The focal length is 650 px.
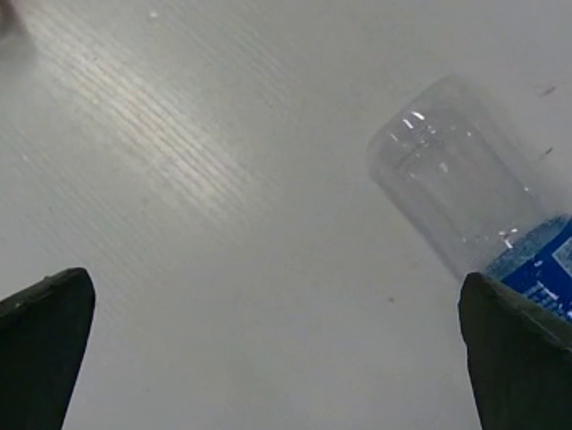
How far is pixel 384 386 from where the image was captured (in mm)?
351

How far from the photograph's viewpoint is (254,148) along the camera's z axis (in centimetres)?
36.6

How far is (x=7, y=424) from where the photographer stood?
0.362 feet

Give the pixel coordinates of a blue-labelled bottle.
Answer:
[505, 217]

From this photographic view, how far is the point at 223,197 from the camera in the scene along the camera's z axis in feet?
1.191

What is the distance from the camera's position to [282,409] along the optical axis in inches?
13.81

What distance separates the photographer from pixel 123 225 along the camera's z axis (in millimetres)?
362

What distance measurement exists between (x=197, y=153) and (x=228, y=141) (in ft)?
0.062

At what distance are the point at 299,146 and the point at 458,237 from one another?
103mm

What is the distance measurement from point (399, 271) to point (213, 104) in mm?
141

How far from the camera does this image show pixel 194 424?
35.0cm

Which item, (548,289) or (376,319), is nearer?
(548,289)

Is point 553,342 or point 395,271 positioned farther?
point 395,271

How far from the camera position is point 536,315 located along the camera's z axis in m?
0.112

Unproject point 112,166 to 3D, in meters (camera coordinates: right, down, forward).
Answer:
(-0.098, -0.027, 0.365)

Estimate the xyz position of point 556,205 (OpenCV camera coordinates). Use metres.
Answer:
(0.153, -0.005, 0.361)

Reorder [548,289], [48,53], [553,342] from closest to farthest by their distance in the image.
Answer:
[553,342] → [548,289] → [48,53]

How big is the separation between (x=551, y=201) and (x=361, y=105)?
0.121m
